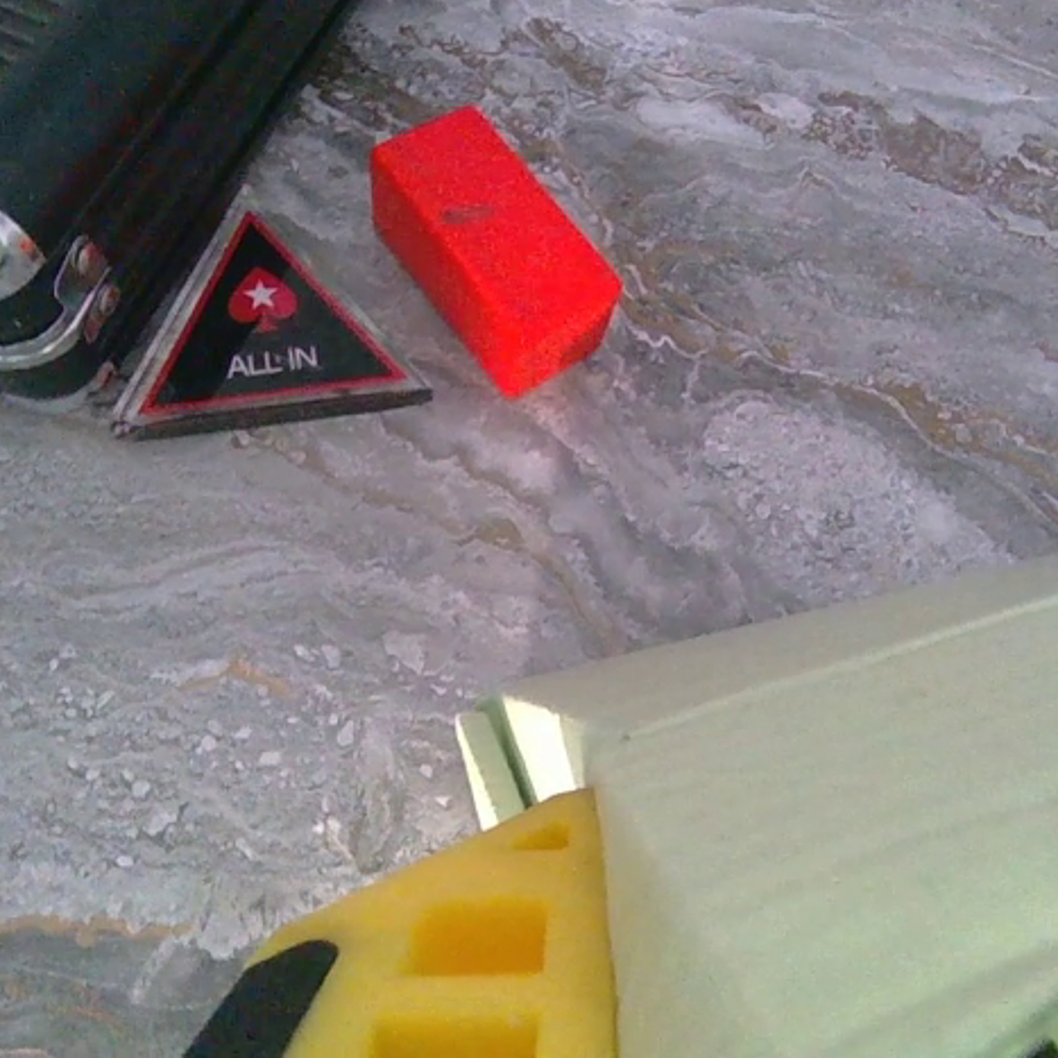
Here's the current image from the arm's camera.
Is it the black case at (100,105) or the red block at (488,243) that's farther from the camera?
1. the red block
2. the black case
1
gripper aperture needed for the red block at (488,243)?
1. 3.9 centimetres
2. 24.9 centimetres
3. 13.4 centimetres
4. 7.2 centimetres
1
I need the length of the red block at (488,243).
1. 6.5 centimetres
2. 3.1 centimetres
1
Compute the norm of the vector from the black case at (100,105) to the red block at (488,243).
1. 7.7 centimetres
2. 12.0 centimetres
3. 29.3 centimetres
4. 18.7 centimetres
1
